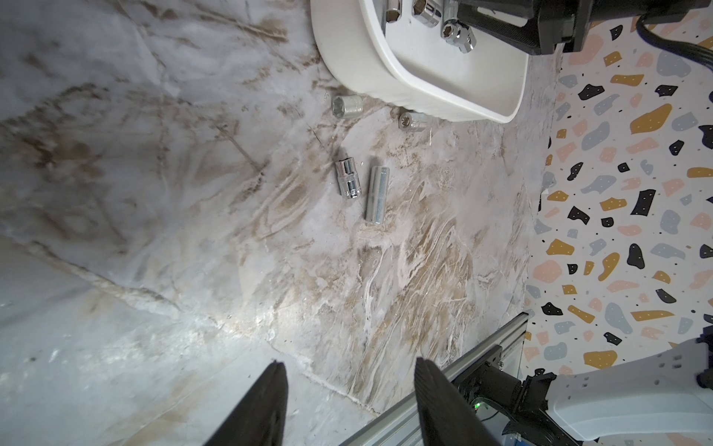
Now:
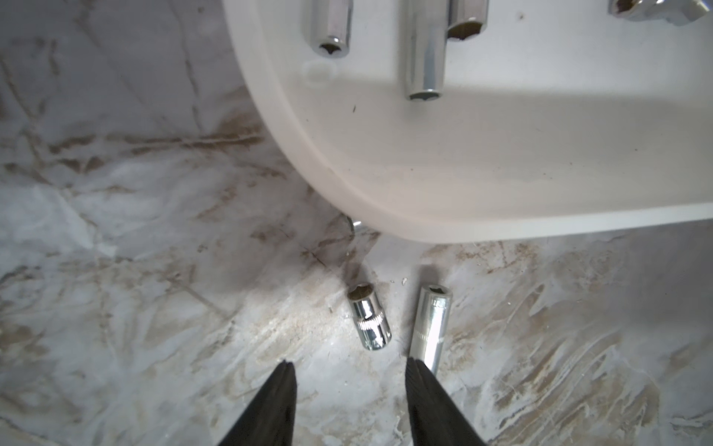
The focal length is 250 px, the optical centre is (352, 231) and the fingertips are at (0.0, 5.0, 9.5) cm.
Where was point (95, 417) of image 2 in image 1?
[141, 250]
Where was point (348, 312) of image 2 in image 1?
[333, 179]
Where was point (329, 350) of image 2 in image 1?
[321, 207]
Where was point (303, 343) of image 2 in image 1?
[306, 199]
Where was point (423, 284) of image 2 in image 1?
[372, 166]
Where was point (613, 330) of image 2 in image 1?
[453, 216]
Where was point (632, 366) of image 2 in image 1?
[461, 240]
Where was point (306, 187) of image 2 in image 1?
[312, 82]
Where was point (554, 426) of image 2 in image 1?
[433, 278]
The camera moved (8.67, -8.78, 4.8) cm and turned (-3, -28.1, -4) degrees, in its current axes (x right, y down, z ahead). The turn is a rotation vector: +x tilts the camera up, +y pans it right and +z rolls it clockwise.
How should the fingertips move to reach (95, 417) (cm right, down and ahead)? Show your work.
Match in image 1: (141, 250)
Lens distortion: small
With the camera's turn undone = (141, 250) rotated by (3, 28.1, 4) degrees = (298, 226)
Parallax in x = 298 - 95 = 203 px
Pixels from centre = 298 - 352 = -54 px
Depth = (focal length * move right - pixels from centre * move ahead) / parallax = (250 * 8.67 - (-54) * 4.8) / 203 = (2167.5 - (-259.2)) / 203 = 2426.7 / 203 = 12.0 cm
Right of the camera ~ -12.4 cm
Down from the camera ~ 8.4 cm
Offset = (right, down, depth) - fingertips = (-12.4, 8.4, 12.0) - (0.0, 5.0, 9.5) = (-12.4, 3.4, 2.5) cm
Is that point where the fingertips would close? no
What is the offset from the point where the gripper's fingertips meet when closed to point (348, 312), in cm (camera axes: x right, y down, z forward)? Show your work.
Match in image 1: (333, 179)
Lens distortion: small
With the camera's turn undone = (333, 179) rotated by (3, 28.1, 4) degrees = (467, 163)
Parallax in y = 163 - 312 = -149 px
Pixels from centre = 163 - 231 = -68 px
Depth = (focal length * move down - pixels from centre * move ahead) / parallax = (250 * (-8.78) - (-68) * 4.8) / (-149) = (-2195 - (-326.4)) / (-149) = -1868.6 / (-149) = 12.5 cm
Right of the camera ~ -0.2 cm
Down from the camera ~ 3.8 cm
Offset = (right, down, depth) - fingertips = (-0.2, 3.8, 12.5) - (0.0, 5.0, 9.5) = (-0.2, -1.2, 3.0) cm
Is that point where the fingertips would close? no
